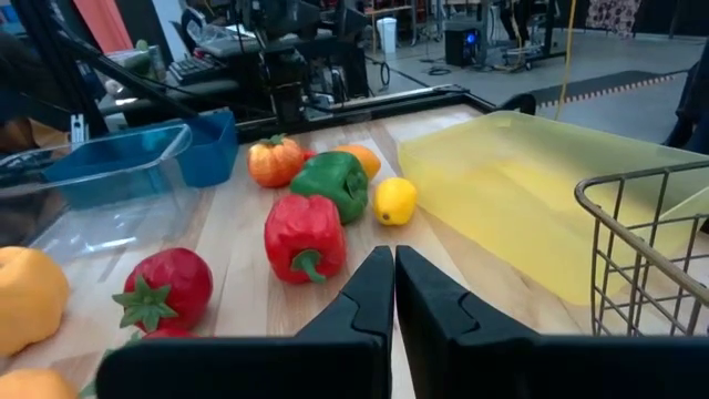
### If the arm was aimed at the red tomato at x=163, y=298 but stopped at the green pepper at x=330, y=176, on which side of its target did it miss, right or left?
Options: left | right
right

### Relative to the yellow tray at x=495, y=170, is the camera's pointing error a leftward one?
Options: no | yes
yes

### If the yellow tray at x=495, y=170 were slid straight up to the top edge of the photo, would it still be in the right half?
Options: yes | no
yes

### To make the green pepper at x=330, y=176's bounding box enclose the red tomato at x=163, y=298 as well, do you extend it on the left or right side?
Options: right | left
left

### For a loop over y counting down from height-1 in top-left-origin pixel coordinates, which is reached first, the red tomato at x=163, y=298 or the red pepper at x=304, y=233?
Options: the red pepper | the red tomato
the red tomato

